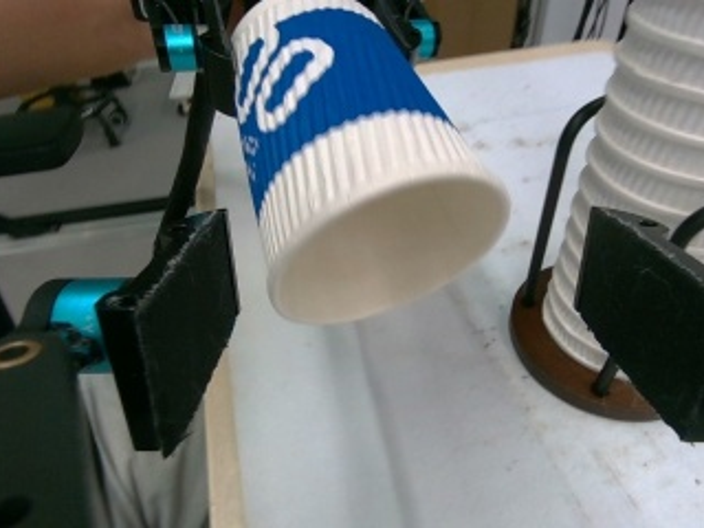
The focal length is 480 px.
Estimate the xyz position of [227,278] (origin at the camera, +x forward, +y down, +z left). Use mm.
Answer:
(107, 3, 27)

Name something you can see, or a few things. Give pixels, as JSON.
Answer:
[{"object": "black wire holder", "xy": [557, 170]}]

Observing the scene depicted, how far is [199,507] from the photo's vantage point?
34.0cm

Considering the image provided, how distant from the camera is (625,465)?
21.6cm

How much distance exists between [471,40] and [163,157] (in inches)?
52.66

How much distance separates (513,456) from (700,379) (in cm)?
16.9

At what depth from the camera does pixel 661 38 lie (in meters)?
0.15

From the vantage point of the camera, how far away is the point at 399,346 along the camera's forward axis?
0.906 feet

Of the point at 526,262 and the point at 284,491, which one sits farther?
the point at 526,262

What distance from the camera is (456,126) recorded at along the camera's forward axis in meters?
0.47

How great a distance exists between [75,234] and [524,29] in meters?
1.92

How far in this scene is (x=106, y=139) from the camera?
181.0 centimetres

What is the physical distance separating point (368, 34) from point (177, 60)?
69mm

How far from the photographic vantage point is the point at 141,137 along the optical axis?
6.126 feet

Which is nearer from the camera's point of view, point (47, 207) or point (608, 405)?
point (608, 405)

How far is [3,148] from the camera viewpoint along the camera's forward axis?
15.05 inches

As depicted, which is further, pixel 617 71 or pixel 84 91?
pixel 84 91

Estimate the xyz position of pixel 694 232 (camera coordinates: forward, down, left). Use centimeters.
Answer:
(15.7, -1.1, -11.6)
